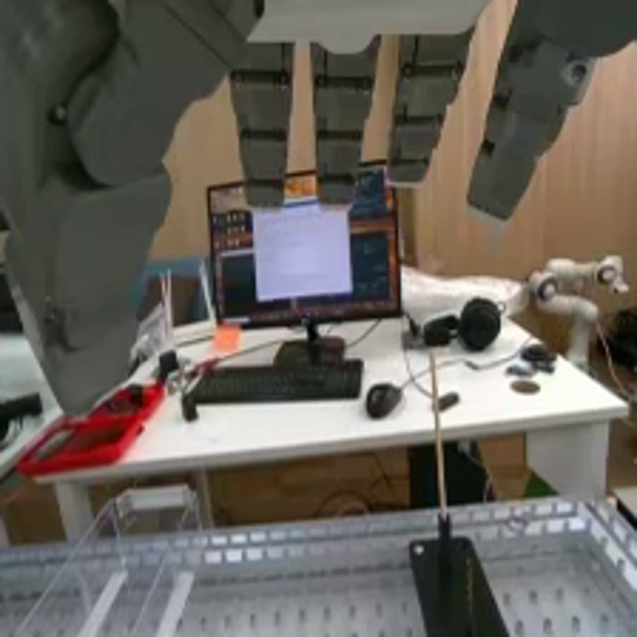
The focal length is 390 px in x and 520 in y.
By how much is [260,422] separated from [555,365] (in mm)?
699

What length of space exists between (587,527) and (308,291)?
774mm

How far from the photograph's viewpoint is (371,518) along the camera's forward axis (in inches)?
18.71

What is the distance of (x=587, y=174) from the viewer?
2513 millimetres

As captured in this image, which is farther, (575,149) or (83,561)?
(575,149)

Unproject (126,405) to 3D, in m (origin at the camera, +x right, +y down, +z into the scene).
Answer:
(-0.479, 0.162, 0.947)

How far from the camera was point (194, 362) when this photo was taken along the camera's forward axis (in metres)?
1.191

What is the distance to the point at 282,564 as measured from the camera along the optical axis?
43.2cm

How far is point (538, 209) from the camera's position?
99.33 inches

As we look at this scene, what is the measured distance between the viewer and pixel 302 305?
1092mm

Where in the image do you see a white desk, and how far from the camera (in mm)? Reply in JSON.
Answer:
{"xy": [271, 439], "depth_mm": 783}

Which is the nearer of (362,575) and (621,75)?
(362,575)

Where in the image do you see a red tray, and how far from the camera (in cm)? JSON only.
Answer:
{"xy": [98, 436], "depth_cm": 83.5}

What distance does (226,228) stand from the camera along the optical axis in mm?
1112

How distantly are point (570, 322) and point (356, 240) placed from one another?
6.863 ft

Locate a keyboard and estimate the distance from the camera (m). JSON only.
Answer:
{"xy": [280, 382], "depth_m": 0.968}

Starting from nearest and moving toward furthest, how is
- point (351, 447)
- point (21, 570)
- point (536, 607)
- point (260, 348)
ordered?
point (536, 607)
point (21, 570)
point (351, 447)
point (260, 348)

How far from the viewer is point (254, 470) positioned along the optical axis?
211.7cm

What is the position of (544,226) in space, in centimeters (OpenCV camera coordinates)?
(147.3, -45.6, 257.0)

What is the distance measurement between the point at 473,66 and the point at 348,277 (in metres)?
1.909

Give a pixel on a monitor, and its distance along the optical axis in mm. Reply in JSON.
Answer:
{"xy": [305, 263], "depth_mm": 1083}
